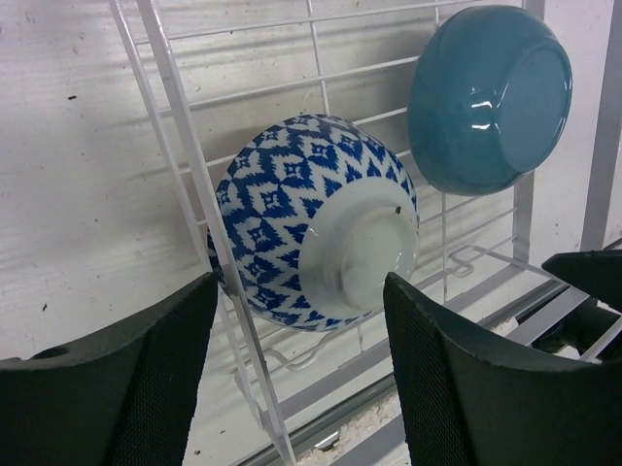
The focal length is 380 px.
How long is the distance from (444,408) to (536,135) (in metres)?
0.197

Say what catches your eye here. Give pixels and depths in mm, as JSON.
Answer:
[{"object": "patterned bowl", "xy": [312, 227], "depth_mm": 153}, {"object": "teal bowl", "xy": [490, 98], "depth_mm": 198}]

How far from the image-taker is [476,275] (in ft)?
1.298

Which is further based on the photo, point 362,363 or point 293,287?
point 362,363

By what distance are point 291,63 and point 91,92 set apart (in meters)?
0.107

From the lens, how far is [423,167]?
231 mm

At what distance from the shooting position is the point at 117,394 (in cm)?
7.3

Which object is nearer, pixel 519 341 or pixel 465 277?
pixel 519 341

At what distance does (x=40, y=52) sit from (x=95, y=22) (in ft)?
0.088

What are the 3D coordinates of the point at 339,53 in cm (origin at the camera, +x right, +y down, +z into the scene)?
(1.4, -11.5, 23.8)

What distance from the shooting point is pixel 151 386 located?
89 mm

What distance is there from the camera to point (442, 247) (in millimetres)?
344

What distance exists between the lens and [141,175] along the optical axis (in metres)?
0.194

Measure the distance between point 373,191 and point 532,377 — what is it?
117mm

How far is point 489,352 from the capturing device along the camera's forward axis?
75 mm

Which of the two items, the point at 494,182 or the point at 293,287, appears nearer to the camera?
the point at 293,287

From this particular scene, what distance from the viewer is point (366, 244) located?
0.516 feet

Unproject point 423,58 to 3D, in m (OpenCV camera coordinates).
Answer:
(0.059, -0.099, 0.209)
